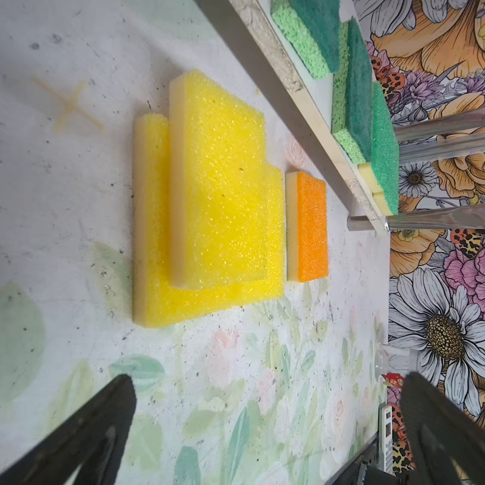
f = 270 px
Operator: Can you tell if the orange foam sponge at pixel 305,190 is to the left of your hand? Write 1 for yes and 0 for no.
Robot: 0
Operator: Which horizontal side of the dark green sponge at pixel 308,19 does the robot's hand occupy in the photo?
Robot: left
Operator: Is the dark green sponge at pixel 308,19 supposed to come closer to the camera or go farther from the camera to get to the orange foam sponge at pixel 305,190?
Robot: farther
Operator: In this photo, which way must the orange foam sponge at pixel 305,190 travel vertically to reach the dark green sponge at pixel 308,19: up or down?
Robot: up
